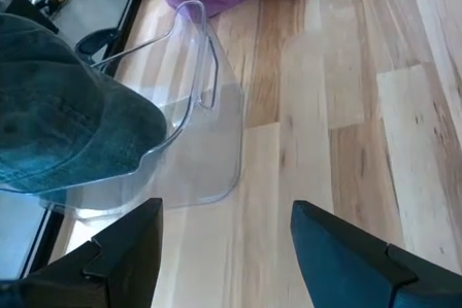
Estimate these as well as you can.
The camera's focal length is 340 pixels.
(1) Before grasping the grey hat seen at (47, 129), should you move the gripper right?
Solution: no
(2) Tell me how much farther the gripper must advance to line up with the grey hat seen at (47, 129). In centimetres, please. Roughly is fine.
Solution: 18 cm
